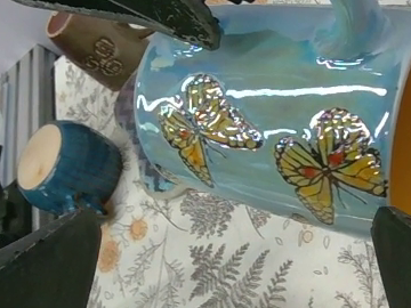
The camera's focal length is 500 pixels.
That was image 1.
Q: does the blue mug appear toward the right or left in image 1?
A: Left
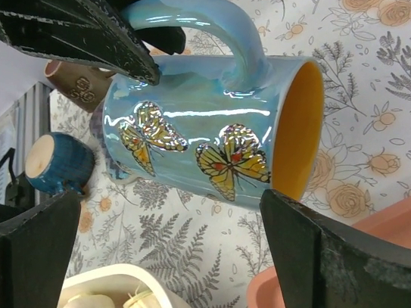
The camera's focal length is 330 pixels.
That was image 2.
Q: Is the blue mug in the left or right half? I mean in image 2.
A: Left
